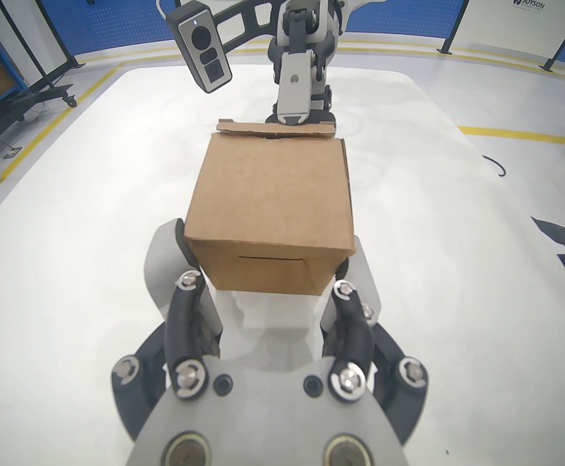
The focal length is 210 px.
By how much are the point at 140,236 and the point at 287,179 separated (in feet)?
0.501

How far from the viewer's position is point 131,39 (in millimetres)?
2220

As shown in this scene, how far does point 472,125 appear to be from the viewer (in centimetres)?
139.1

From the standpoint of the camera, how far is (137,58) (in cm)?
234.9

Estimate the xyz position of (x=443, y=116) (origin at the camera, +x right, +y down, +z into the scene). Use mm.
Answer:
(281, -195, 323)

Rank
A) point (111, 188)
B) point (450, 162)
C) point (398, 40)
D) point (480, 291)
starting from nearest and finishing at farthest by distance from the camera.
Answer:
1. point (480, 291)
2. point (111, 188)
3. point (450, 162)
4. point (398, 40)

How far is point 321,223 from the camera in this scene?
98 mm

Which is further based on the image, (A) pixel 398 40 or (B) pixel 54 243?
(A) pixel 398 40

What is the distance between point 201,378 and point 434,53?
141.64 inches

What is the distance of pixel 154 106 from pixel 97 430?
40.0 centimetres

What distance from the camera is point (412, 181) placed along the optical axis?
0.772 ft

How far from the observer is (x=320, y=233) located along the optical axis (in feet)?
0.310

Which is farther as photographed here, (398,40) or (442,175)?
(398,40)

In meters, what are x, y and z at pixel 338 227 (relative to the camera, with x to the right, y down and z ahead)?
(0.032, -0.004, 0.098)

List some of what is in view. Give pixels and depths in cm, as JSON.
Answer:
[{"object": "brown cardboard carton", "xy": [269, 194], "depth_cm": 10.8}, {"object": "white tabletop", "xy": [87, 219], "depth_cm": 20.2}]

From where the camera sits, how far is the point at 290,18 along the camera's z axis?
0.447ft

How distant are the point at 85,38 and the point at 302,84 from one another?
3.693 m

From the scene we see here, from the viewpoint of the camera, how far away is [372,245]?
18.7 cm
